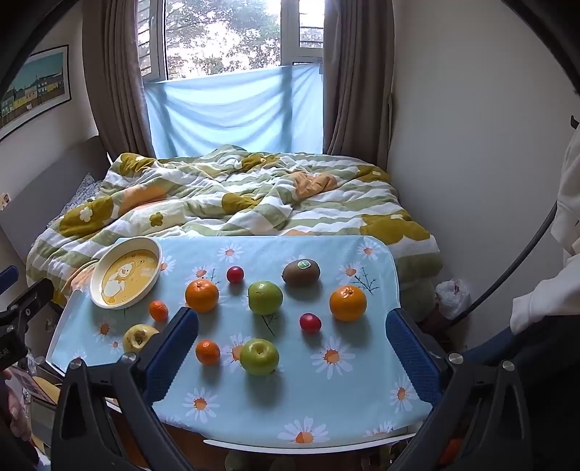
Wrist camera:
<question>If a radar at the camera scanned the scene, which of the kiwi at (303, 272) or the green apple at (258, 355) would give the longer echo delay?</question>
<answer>the kiwi</answer>
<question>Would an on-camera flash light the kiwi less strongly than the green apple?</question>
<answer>yes</answer>
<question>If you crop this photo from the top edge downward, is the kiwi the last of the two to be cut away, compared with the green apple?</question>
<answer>no</answer>
